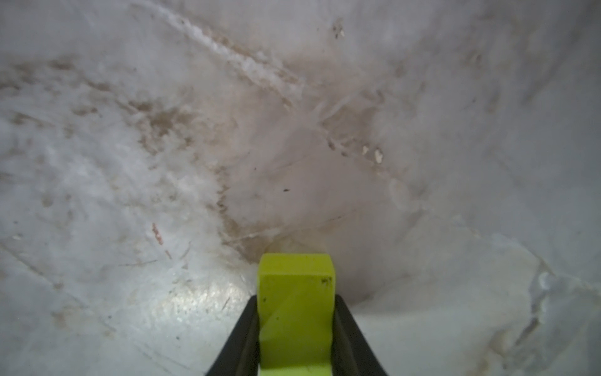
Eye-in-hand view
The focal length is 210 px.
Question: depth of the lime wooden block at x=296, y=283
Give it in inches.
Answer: Approximately 3.0 in.

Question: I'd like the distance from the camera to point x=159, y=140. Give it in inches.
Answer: Roughly 3.3 in from the viewpoint.

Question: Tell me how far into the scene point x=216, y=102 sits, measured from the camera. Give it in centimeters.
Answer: Close to 8.2 cm.

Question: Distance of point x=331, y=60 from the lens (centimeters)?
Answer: The depth is 7.9 cm.

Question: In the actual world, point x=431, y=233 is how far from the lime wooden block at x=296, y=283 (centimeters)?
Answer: They're about 6.2 cm apart.

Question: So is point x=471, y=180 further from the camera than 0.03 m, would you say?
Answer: yes

